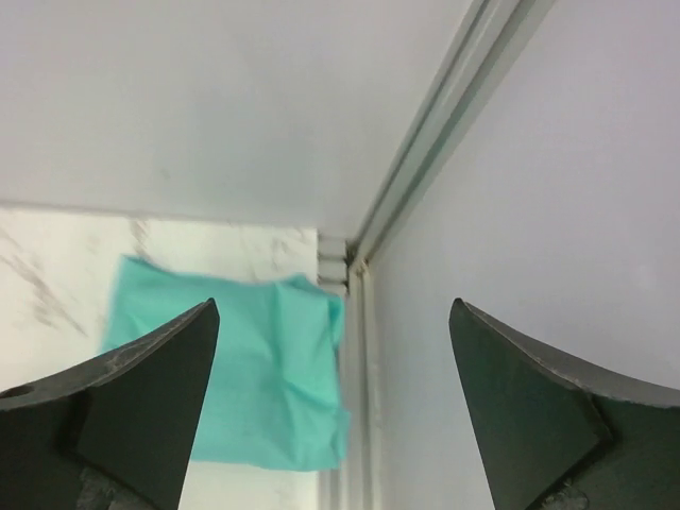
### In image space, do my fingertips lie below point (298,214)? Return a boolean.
true

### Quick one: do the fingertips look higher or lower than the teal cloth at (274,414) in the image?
higher

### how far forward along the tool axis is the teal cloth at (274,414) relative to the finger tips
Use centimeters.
approx. 5 centimeters

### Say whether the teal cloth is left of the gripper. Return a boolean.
true

